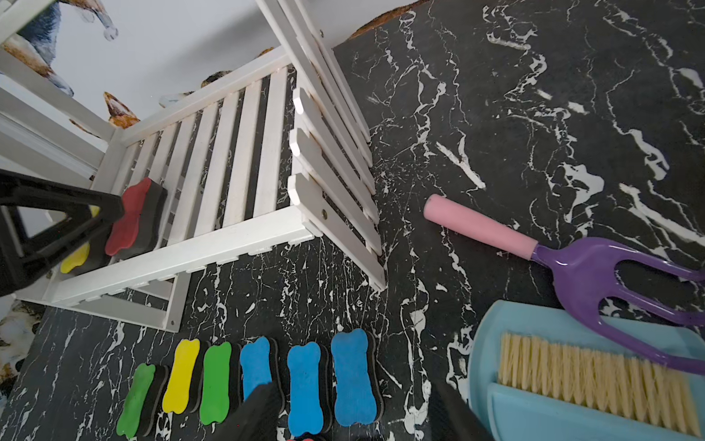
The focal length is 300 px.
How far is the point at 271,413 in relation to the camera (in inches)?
3.25

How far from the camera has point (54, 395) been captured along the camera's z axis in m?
0.453

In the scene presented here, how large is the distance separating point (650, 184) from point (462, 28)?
0.292m

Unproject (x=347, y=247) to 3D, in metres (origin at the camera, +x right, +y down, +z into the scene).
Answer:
(-0.004, 0.020, 0.232)

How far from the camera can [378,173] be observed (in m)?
0.376

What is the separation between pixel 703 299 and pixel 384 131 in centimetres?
32.2

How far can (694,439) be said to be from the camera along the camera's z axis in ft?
0.578

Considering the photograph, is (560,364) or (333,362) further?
(333,362)

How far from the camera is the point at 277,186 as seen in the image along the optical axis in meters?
0.244

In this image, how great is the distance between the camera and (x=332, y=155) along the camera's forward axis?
246mm

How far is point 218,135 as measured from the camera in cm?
31.0

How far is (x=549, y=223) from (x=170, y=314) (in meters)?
0.450

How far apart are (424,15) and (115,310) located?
1.812ft

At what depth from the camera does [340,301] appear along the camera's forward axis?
0.324 metres

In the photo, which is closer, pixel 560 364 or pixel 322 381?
pixel 560 364

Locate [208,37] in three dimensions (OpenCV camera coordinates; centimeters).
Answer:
(-25.7, -30.6, 55.2)

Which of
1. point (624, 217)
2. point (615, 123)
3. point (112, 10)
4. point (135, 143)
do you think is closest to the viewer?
point (624, 217)

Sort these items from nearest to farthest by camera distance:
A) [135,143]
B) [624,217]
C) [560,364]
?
[560,364] → [624,217] → [135,143]

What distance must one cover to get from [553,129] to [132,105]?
77.9cm

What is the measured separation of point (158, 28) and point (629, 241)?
71.3 cm

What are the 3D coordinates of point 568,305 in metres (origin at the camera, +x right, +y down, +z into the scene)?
(0.165, 0.061, 0.230)

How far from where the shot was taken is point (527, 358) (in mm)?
229

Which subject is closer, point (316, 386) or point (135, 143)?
point (316, 386)
